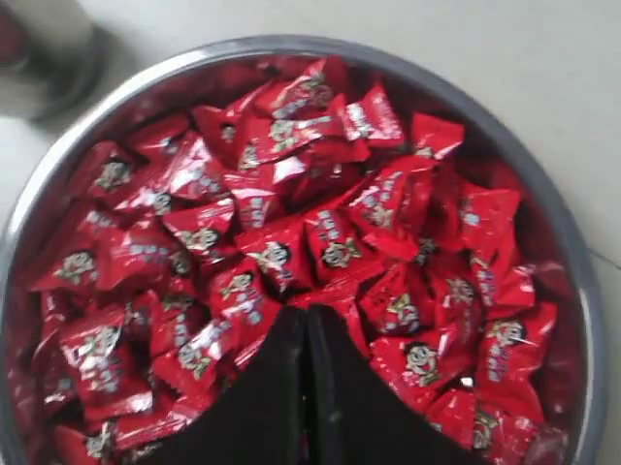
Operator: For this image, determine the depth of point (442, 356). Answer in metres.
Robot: 0.187
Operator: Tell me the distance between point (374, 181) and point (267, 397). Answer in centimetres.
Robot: 13.1
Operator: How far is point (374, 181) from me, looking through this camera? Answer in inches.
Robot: 7.7
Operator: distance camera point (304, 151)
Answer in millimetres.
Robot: 191
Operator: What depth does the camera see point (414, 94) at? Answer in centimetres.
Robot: 18.9
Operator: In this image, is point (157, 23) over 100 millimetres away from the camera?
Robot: Yes
